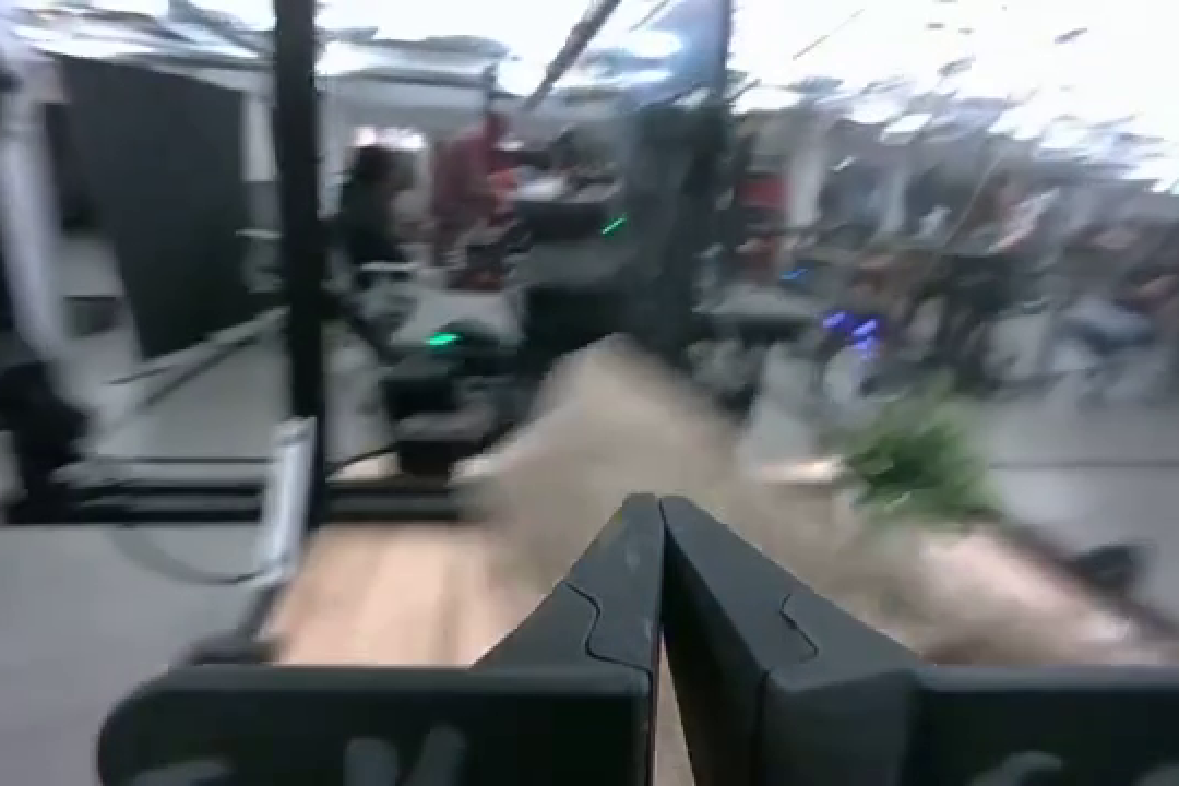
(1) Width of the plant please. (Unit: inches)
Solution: 4 in.
